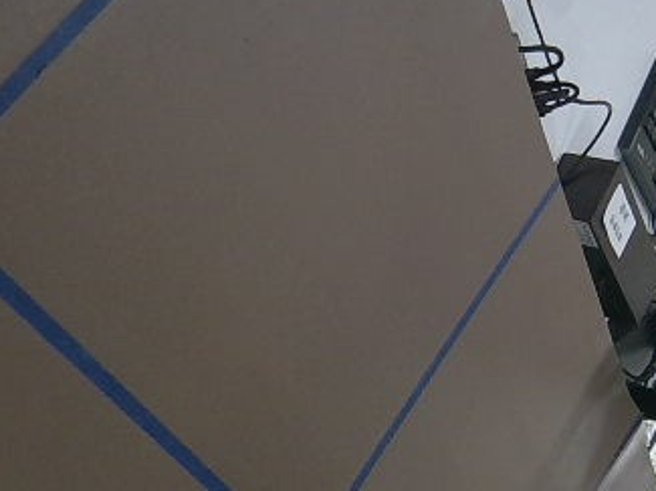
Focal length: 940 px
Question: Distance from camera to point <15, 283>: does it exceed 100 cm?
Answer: No.

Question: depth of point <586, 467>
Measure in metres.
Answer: Around 1.003 m.

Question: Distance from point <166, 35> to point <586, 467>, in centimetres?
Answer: Around 72.2 cm.

